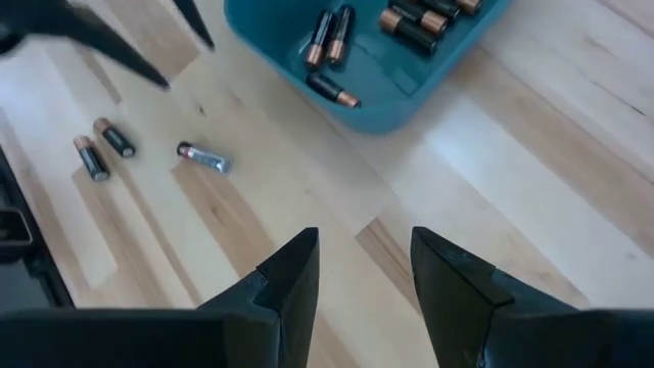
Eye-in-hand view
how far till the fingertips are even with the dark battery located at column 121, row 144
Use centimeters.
19.9 centimeters
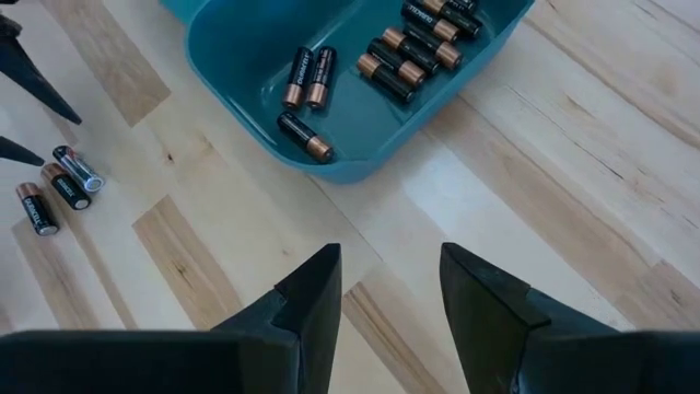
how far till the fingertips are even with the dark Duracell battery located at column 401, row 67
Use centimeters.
17.9 centimeters
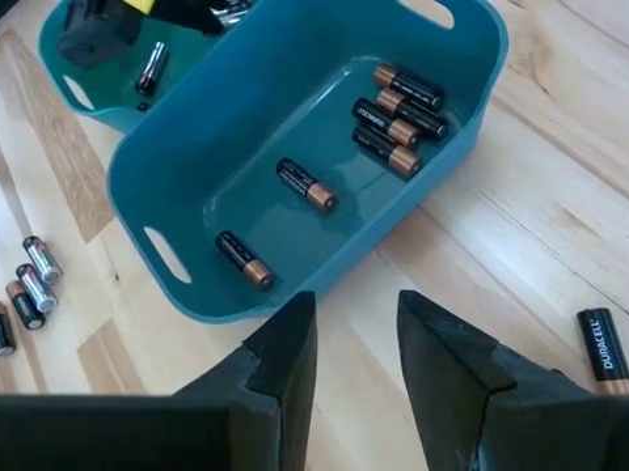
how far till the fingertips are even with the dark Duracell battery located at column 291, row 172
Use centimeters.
18.4 centimeters
